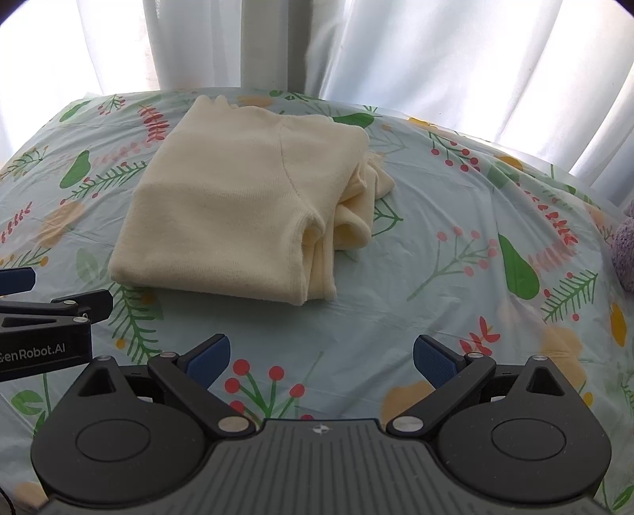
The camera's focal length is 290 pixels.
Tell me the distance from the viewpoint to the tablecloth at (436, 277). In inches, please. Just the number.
10.2

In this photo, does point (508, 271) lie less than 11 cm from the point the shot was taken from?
No

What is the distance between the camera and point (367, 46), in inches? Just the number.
14.3

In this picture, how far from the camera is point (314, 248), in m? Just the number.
0.223

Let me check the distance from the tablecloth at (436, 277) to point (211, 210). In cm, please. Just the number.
20.5

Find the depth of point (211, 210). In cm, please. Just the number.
22.2

